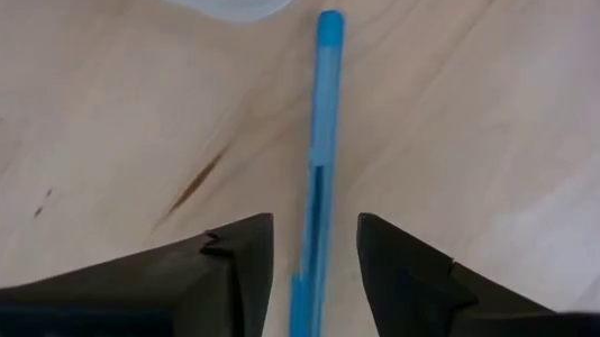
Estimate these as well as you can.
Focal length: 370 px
Question: For alignment with the blue pen located at column 308, row 280, how should the TCP move across and up or down in its own frame (inches)?
Answer: 0.1 inches to the right and 0.9 inches down

